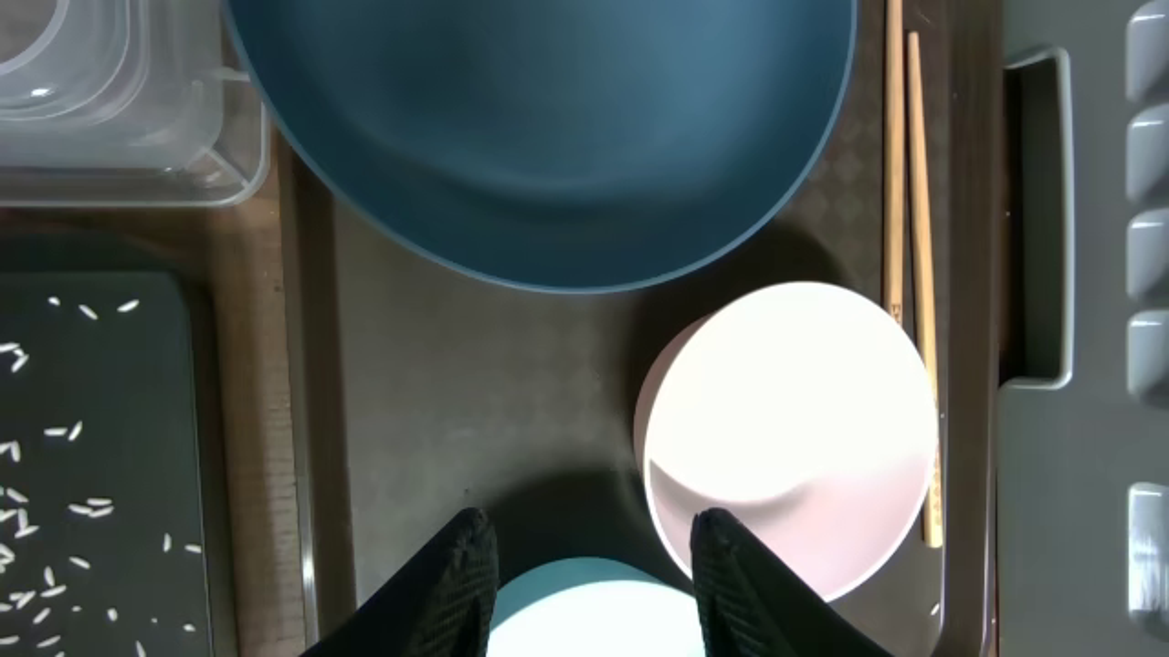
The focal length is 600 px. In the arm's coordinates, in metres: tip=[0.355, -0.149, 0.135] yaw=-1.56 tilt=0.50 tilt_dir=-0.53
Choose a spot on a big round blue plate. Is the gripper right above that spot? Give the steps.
Big round blue plate: pixel (570, 139)
Going straight down, the gripper lands at: (485, 404)
Offset right in the image ≈ 0.032 m
Offset up in the image ≈ 0.105 m
Image right, in the arm's axes = (cos(yaw), sin(yaw)) = (cos(-1.56), sin(-1.56)) = (0.011, -1.000)
Image up, in the arm's axes = (-sin(yaw), cos(yaw)) = (1.000, 0.011)
Move = offset right * image right + offset up * image up = 0.032 * (0.011, -1.000) + 0.105 * (1.000, 0.011) = (0.105, -0.031) m
New position = tip + move = (0.355, -0.149) + (0.105, -0.031) = (0.460, -0.180) m
Length of the move = sqrt(0.105^2 + (-0.031)^2) = 0.109 m
Lined up (within 0.02 m)? 0.109 >= 0.02, so no
